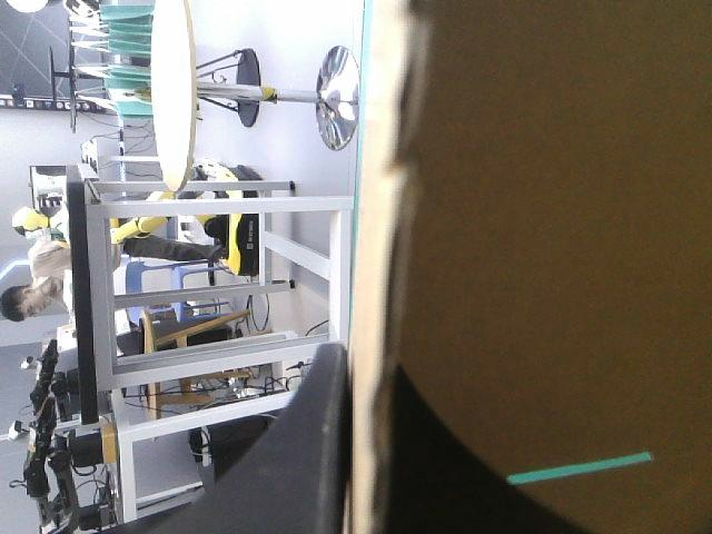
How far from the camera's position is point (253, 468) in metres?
0.072

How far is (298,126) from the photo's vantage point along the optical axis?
9.738ft

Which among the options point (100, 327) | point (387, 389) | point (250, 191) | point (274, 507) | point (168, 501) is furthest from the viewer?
point (250, 191)

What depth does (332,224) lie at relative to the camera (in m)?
2.288

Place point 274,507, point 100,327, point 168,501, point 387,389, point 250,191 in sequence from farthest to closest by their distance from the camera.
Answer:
point 250,191 → point 168,501 → point 100,327 → point 387,389 → point 274,507

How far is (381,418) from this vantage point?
85 millimetres

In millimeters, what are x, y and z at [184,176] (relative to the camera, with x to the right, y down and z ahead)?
(-612, -231, 2018)

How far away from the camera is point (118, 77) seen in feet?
10.045

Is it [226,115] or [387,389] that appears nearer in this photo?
[387,389]

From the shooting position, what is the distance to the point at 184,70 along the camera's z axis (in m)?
1.866

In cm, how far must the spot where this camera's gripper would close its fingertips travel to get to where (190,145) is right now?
190.4

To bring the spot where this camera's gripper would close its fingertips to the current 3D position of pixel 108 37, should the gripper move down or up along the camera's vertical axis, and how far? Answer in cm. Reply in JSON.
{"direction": "up", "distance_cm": 113.6}

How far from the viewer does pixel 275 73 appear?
10.445 ft

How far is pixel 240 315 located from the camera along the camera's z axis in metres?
3.726

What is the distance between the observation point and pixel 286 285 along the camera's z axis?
128.69 inches

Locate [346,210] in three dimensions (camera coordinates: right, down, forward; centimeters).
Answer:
(-2.1, -11.7, 223.8)

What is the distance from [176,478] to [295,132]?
1.811 meters

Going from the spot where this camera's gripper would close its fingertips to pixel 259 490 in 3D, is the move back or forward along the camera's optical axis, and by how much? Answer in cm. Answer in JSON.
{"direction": "back", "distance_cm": 5.3}

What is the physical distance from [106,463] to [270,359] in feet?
2.125

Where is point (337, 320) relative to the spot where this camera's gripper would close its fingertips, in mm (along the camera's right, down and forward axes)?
(-60, 312, 2186)

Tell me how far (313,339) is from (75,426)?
923 millimetres

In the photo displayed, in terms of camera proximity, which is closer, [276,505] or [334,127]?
[276,505]

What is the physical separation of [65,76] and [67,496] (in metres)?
2.415

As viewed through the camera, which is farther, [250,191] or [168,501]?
[250,191]

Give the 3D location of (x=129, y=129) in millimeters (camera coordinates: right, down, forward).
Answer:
(-2081, -1031, 5195)

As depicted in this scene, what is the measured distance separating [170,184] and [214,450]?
1.088m
